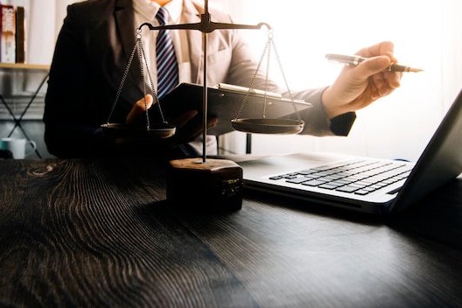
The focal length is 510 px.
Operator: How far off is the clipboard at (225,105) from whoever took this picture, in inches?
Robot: Approx. 31.2 inches.
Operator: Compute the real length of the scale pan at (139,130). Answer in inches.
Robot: Approx. 3.3 inches.
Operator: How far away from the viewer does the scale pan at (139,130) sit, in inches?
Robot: Approx. 23.1 inches.
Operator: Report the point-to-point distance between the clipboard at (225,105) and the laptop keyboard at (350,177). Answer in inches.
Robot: Approx. 8.6 inches.
